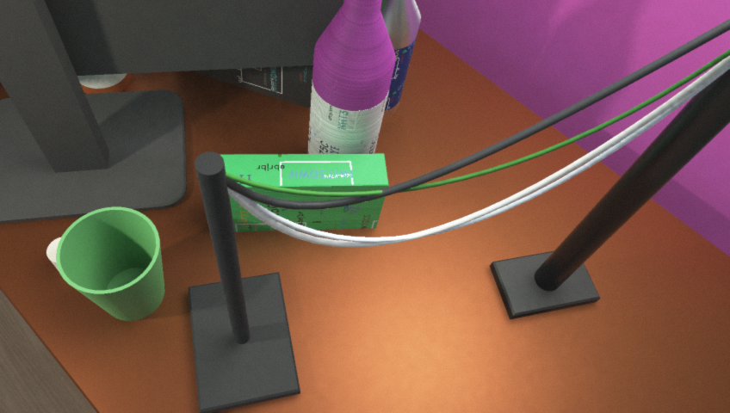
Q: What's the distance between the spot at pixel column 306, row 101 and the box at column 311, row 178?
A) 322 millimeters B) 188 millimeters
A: B
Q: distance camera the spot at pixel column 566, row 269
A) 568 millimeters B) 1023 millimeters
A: A
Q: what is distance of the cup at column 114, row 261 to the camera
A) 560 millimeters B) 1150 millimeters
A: A
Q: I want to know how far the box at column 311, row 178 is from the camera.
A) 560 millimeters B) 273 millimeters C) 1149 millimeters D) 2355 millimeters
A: A
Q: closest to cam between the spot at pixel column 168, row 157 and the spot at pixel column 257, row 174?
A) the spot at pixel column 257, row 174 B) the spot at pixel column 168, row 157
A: A
